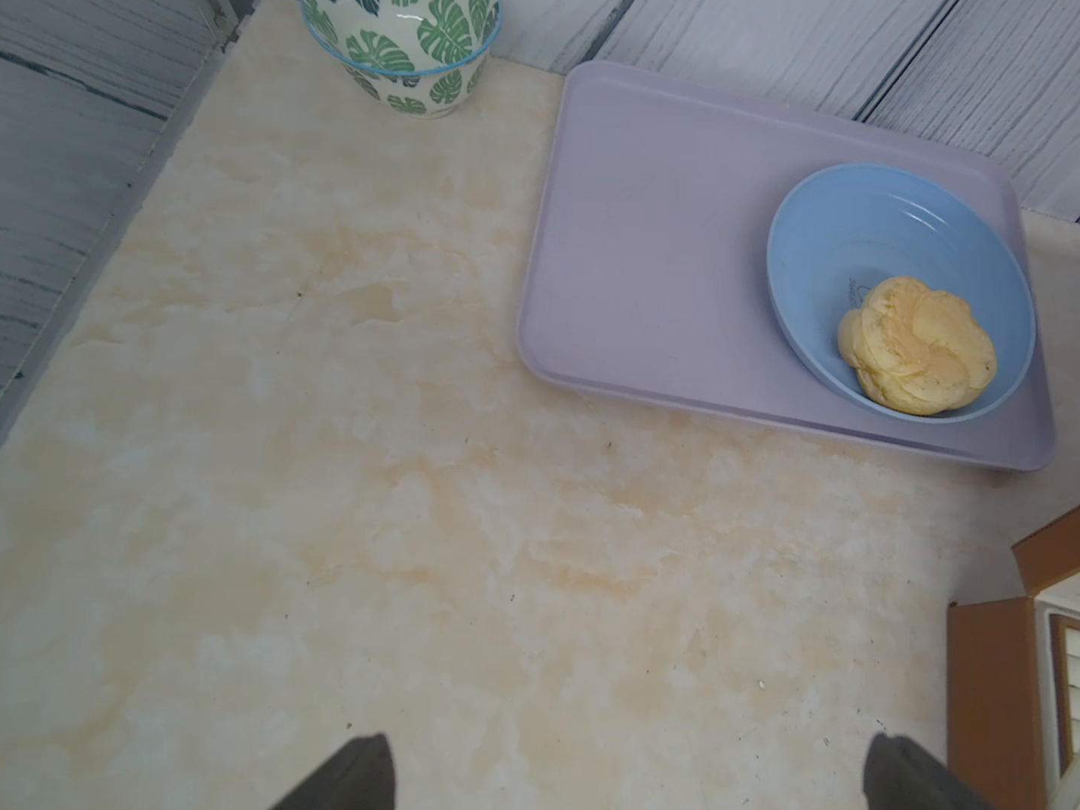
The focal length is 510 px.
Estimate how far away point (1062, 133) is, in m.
0.398
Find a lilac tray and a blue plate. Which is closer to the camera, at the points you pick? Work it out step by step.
Lilac tray: pixel (649, 322), depth ≈ 33.9 cm
Blue plate: pixel (865, 225), depth ≈ 38.5 cm
Compare the depths: 33.9 < 38.5
Answer: lilac tray
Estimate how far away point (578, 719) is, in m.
0.265
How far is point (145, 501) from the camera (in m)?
0.262
